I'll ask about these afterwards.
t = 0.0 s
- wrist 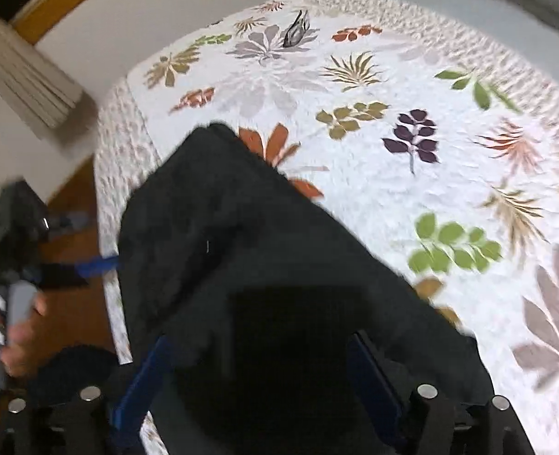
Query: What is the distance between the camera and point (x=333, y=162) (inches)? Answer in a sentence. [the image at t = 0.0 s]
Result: The camera is 11.2 inches from point (x=333, y=162).
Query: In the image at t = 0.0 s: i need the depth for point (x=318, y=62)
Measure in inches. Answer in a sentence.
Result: It's roughly 15.0 inches from the lens.
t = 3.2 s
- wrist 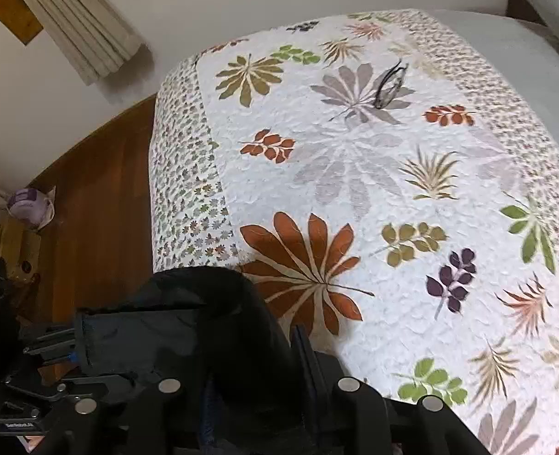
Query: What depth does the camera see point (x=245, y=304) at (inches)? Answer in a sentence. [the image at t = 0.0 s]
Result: The depth is 7.5 inches.
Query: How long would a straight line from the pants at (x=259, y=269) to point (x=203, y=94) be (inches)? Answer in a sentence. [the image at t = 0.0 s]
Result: That's roughly 12.9 inches.
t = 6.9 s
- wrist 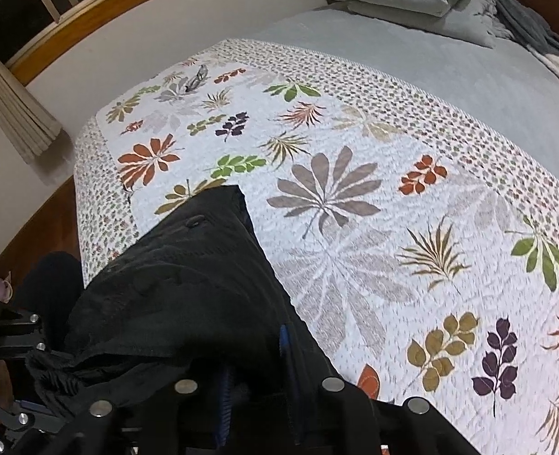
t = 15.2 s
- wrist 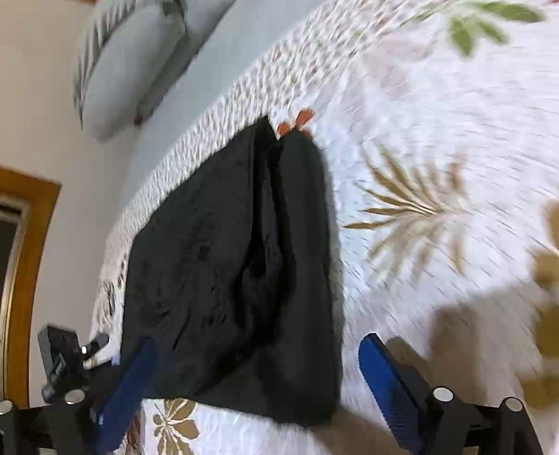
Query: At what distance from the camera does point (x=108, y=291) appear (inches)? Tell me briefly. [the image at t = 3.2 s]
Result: Depth: 38.4 inches.
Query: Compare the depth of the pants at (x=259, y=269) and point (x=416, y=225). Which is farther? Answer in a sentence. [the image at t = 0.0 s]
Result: It's point (x=416, y=225).
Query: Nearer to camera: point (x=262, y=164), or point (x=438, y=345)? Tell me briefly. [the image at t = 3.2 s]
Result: Going with point (x=438, y=345).
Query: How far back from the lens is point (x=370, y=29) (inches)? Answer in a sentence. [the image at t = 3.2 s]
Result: Point (x=370, y=29) sits about 19.5 inches away.
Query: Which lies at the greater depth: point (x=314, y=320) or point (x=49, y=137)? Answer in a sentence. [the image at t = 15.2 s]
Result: The farther one is point (x=49, y=137).
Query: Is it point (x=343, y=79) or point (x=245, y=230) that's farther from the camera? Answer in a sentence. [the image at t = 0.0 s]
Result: The farther one is point (x=343, y=79).
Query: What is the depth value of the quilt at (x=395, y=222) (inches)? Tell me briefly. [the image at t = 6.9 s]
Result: About 14.1 inches from the camera.
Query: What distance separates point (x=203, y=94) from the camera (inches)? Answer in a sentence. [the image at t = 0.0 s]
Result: I'd estimate 15.6 inches.
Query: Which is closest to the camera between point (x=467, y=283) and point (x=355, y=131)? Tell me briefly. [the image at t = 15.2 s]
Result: Going with point (x=467, y=283).
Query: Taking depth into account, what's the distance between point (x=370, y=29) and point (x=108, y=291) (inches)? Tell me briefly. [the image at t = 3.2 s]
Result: 48.7 inches
